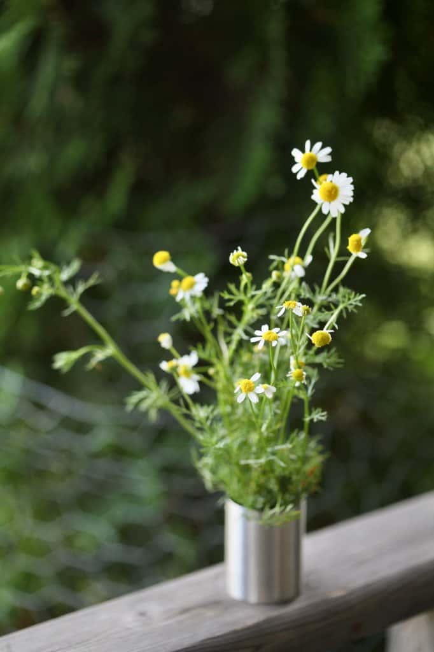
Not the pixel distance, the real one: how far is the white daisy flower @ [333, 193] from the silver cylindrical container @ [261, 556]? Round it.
About 10 inches
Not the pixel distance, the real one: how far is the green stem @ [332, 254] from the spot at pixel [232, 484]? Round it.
About 7 inches
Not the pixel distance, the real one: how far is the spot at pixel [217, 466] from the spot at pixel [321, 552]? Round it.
About 6 inches
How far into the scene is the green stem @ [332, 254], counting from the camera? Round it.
About 25 inches
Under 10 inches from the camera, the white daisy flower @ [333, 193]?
No
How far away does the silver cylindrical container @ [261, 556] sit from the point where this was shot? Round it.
About 28 inches
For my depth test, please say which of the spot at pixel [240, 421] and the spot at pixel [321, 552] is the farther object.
The spot at pixel [321, 552]
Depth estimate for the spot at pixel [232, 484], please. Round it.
About 28 inches
